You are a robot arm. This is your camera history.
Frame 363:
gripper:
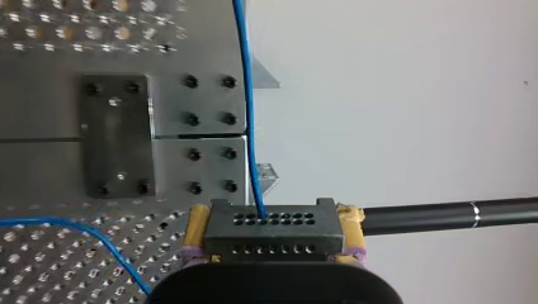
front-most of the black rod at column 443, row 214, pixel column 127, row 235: pixel column 127, row 235
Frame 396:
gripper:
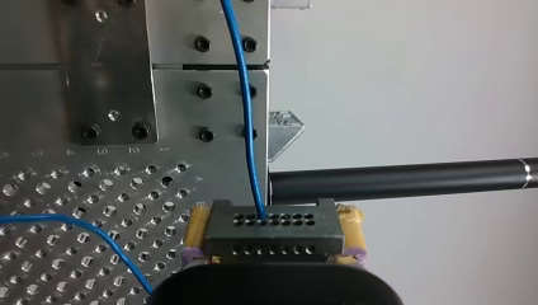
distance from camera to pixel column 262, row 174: 28.3 cm
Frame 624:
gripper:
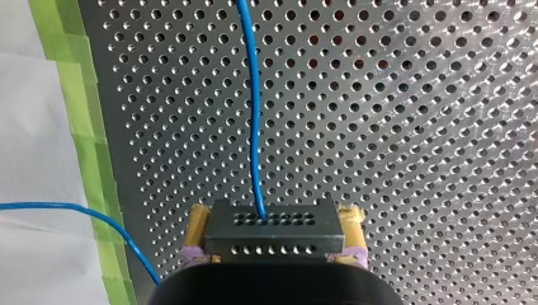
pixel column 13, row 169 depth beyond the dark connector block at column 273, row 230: 35.6 cm
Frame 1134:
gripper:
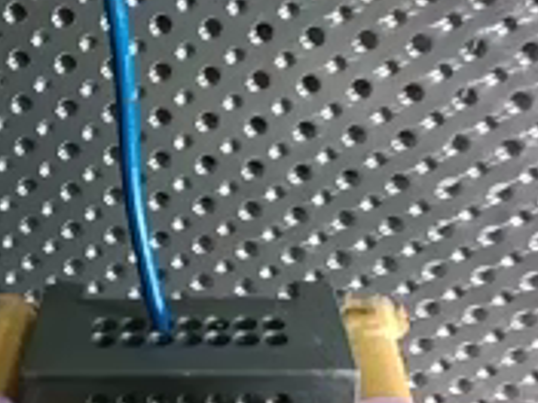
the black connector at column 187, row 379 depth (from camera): 11.1 cm
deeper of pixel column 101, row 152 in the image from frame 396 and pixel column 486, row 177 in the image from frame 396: pixel column 486, row 177 in the image from frame 396
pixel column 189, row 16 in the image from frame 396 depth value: 23.9 cm
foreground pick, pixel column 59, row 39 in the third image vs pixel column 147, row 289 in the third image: pixel column 59, row 39 in the third image
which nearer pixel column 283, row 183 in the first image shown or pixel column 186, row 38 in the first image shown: pixel column 186, row 38 in the first image shown
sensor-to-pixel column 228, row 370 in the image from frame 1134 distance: 11.1 cm
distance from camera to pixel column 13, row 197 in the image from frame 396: 25.6 cm
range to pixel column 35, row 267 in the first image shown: 32.3 cm
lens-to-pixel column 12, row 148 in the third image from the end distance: 24.5 cm
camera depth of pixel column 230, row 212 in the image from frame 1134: 39.9 cm
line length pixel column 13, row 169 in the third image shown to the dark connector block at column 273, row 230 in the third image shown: 47.6 cm
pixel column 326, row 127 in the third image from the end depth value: 32.3 cm
